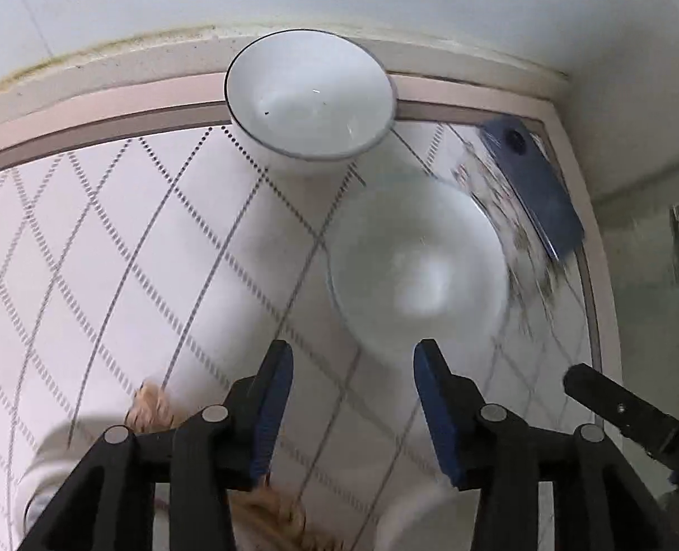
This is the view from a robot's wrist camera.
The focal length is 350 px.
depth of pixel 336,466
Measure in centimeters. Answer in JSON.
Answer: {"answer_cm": 21.6}
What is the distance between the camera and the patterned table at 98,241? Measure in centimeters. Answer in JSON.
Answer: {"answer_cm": 20.1}
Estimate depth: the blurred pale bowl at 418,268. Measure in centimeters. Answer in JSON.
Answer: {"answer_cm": 22.2}
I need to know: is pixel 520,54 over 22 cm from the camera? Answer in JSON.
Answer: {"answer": true}
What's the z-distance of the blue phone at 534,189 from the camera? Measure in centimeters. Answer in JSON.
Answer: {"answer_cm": 29.5}
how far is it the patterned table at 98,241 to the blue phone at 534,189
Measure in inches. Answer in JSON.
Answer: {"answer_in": 15.1}
